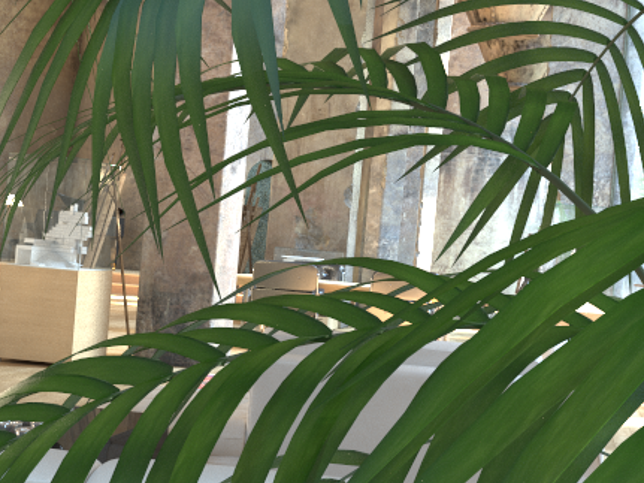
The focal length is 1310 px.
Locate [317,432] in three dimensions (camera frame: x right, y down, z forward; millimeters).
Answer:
(-1, 71, 486)

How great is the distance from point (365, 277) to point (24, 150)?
1596 cm

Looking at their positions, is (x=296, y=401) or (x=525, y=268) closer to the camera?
(x=525, y=268)

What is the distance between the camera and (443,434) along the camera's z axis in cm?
48

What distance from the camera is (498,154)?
2355cm

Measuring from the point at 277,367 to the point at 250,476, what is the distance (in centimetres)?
453

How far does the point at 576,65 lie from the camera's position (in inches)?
647

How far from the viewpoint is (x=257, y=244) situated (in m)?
25.1

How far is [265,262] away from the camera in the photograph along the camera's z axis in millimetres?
12604

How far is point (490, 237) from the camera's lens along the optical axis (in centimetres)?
2355

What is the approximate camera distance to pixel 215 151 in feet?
34.8

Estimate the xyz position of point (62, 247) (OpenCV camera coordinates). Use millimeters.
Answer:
(-4701, 129, 24443)

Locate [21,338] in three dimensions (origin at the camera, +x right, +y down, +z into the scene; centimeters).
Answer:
(-220, 72, 989)

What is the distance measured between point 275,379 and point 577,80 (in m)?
3.84

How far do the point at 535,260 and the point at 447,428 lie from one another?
90 millimetres

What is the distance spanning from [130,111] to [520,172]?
76cm

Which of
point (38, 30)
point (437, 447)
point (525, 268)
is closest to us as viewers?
point (525, 268)

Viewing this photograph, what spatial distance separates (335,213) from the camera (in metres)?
17.5

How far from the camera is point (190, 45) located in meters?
0.64

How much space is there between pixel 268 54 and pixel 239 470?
8.3 inches

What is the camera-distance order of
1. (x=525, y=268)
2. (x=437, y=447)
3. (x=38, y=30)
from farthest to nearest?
(x=38, y=30)
(x=437, y=447)
(x=525, y=268)
